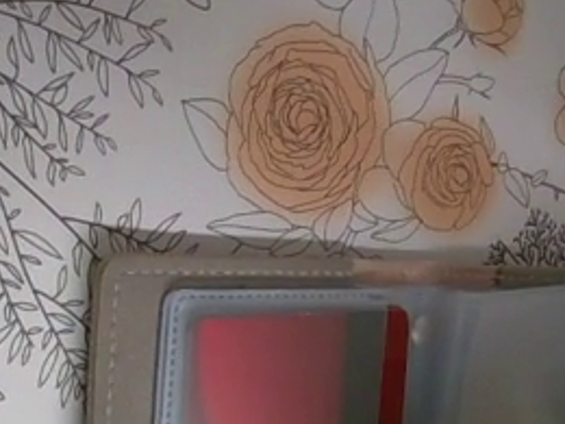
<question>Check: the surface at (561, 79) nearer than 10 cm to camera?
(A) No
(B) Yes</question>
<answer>A</answer>
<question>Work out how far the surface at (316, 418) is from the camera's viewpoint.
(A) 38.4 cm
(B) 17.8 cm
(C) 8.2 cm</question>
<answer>B</answer>
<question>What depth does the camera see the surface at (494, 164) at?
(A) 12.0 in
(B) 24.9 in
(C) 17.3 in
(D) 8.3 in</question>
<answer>D</answer>
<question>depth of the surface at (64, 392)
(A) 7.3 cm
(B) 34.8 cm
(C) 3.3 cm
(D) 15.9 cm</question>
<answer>D</answer>
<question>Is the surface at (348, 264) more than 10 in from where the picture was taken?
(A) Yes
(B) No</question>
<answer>B</answer>
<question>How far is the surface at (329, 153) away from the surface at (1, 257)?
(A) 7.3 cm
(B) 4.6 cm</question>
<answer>A</answer>
